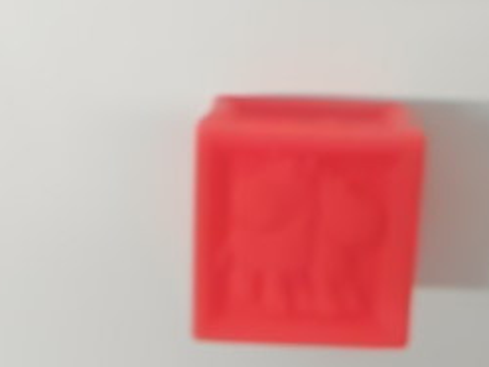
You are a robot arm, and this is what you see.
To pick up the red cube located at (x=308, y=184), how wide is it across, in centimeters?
Measured across, the red cube located at (x=308, y=184) comes to 5.2cm.

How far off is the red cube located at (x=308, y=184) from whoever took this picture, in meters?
The red cube located at (x=308, y=184) has a depth from the camera of 0.232m.

